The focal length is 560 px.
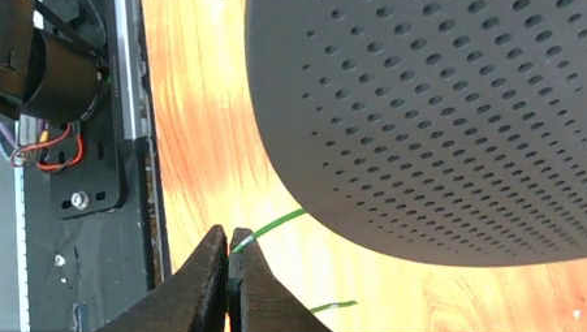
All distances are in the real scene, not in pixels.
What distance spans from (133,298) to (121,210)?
0.213ft

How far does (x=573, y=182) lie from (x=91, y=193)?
1.161 ft

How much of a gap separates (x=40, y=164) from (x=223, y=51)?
0.18 metres

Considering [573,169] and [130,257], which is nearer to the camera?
[573,169]

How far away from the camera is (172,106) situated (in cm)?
40.1

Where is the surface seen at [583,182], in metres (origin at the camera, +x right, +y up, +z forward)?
(0.064, -0.004, 0.129)

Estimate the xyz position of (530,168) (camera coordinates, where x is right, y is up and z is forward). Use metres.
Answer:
(0.049, -0.001, 0.119)

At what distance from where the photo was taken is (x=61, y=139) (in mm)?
426

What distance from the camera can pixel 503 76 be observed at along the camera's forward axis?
93 mm

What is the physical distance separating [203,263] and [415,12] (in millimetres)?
65

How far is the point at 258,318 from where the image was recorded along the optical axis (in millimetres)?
86

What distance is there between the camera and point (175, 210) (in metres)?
0.39

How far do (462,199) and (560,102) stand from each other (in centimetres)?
3.3

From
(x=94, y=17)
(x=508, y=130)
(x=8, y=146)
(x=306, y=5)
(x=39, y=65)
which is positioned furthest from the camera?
(x=8, y=146)

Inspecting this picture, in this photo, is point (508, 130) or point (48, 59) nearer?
point (508, 130)

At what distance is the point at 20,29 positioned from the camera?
1.066 feet

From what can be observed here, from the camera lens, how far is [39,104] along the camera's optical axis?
1.224ft

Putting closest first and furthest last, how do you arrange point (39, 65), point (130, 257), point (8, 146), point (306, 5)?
point (306, 5)
point (39, 65)
point (130, 257)
point (8, 146)

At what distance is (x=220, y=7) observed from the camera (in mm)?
394

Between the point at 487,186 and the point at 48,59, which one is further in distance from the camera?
the point at 48,59

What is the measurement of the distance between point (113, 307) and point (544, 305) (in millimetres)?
280

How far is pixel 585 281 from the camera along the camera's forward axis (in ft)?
0.93

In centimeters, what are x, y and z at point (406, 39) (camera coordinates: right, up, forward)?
(1.6, 1.8, 8.3)
